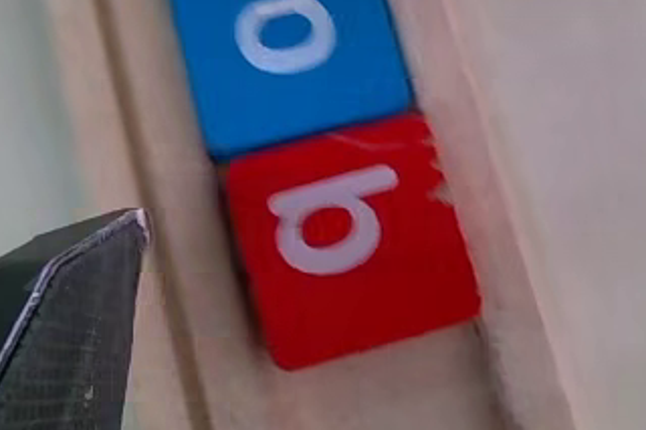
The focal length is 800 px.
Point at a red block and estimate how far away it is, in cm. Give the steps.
Location: (348, 235)
Endpoints: (321, 135), (379, 343)
Apparent span = sqrt((379 - 321)^2 + (343 - 135)^2) = 216 px
Real span ≈ 3.1 cm
Distance = focal length * real span / apparent span = 800 * 3.1 / 216 = 11.5 cm
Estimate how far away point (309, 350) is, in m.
0.110
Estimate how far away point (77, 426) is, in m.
0.075
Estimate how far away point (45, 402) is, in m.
0.069
